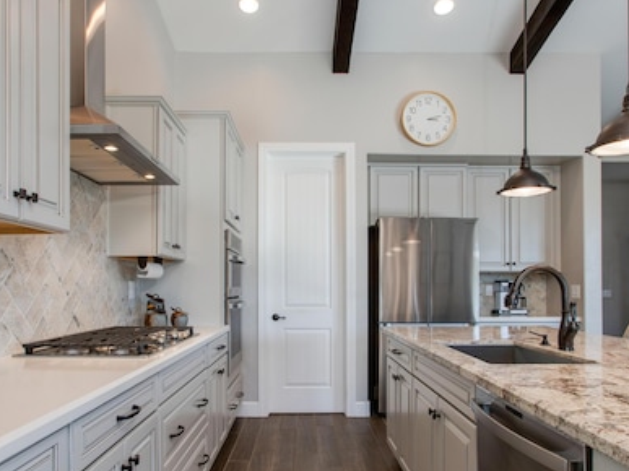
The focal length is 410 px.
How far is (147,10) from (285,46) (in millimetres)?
1206

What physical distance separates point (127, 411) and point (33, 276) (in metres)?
0.93

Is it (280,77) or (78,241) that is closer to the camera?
(78,241)

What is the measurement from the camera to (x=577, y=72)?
13.6 feet

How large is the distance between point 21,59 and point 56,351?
1.07m

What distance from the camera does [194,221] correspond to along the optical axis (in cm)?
306

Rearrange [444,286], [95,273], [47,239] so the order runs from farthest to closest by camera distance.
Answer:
[444,286], [95,273], [47,239]

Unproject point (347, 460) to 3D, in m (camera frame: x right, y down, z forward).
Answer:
(0.22, 1.57, 2.71)

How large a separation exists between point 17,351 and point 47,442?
39.9 inches

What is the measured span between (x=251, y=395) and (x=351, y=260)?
5.14 feet

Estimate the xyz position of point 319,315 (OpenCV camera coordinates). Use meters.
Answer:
(0.04, 0.79, 3.89)

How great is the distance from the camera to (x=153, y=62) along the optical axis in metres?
3.40

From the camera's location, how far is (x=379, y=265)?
150 inches

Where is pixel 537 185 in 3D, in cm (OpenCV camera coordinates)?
(126, -27, 241)

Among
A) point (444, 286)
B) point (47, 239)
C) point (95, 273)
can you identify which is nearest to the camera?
point (47, 239)

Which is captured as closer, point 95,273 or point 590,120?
point 95,273

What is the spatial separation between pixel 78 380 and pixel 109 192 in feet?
5.27

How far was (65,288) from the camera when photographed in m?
2.05

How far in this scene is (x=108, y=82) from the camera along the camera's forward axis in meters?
2.66

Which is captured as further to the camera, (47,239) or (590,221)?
(590,221)

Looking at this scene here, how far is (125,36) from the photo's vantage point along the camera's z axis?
9.62 ft

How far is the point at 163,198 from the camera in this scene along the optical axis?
262 centimetres

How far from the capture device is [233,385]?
312 centimetres
